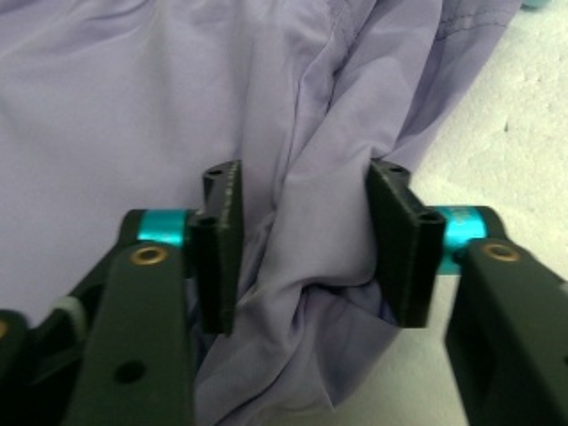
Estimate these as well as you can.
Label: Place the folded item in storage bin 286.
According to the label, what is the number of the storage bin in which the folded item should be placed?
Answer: Bin 286
Seen from the camera, which is farther off, the spot at pixel column 260, row 336 or the spot at pixel column 91, row 343?
Answer: spot at pixel column 260, row 336
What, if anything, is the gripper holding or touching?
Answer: A fold of purple fabric
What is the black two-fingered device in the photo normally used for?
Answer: Gripping and holding objects
From this vantage point, how far off is the point @ column 116, row 114 in cm? Number only.
Answer: 12
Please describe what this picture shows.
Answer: The picture shows a close-up view of a black two-fingered gripper with shiny teal bands positioned around bunched-up fabric on a pale surface.
